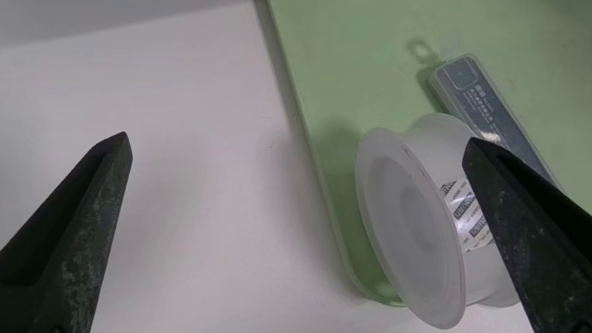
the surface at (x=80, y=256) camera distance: 8 centimetres
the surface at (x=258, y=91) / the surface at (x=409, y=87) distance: 11 centimetres
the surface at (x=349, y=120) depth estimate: 30 centimetres
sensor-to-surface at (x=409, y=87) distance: 32 centimetres
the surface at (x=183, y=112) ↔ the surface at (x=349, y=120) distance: 11 centimetres
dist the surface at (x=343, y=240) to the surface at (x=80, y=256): 21 centimetres
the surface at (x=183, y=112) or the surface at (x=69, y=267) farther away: the surface at (x=183, y=112)
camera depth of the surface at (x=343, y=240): 28 centimetres
